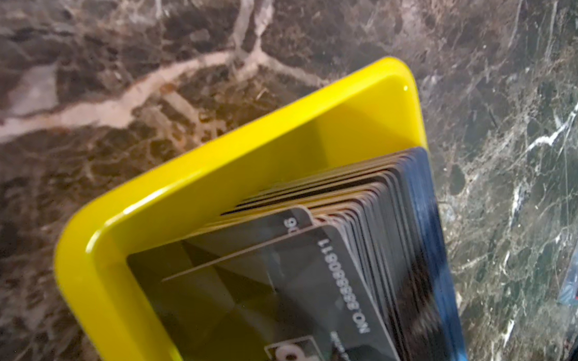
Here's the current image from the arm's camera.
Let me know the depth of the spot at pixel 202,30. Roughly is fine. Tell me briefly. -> From the viewpoint of this photo, the spot at pixel 202,30 is 11 cm away.
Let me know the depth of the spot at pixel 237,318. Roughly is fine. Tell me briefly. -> From the viewpoint of this photo, the spot at pixel 237,318 is 10 cm away.
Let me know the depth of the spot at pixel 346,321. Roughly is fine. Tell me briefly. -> From the viewpoint of this photo, the spot at pixel 346,321 is 9 cm away.
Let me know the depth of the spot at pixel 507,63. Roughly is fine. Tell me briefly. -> From the viewpoint of this photo, the spot at pixel 507,63 is 21 cm away.
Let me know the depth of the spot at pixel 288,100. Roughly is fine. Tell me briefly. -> From the viewpoint of this photo, the spot at pixel 288,100 is 13 cm away.
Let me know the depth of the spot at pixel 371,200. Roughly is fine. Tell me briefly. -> From the viewpoint of this photo, the spot at pixel 371,200 is 9 cm away.
